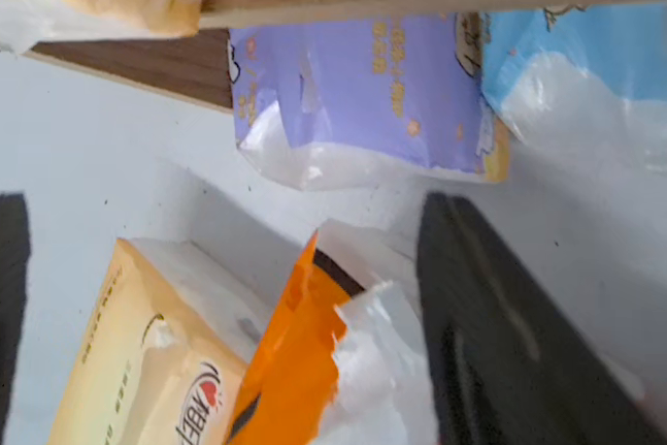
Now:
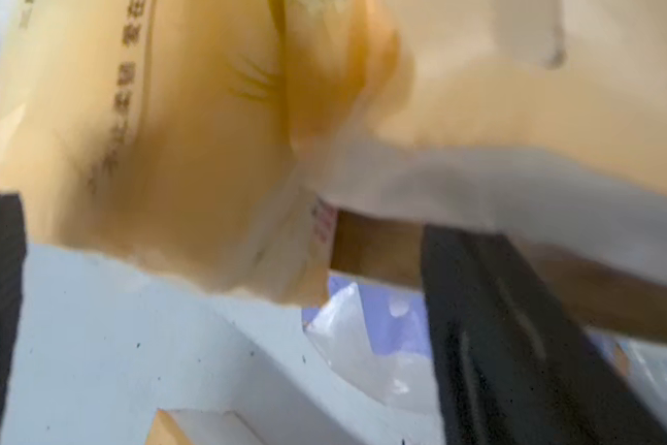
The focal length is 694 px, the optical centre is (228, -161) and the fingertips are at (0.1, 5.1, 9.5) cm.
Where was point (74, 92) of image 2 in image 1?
out of view
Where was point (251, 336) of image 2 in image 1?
[202, 176]
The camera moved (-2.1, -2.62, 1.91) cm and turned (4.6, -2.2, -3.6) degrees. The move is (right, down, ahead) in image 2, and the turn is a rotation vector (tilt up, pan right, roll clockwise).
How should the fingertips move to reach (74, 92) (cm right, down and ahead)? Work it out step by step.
In image 1: out of view, so can't triangulate
Depth ≈ 10.7 cm
Right of the camera ≈ -2.4 cm
Down from the camera ≈ 3.6 cm
From the fingertips = (right, down, depth) - fingertips = (-2.4, 3.6, 10.7) - (0.1, 5.1, 9.5) = (-2.5, -1.5, 1.2) cm
Is that point where the fingertips would close? no
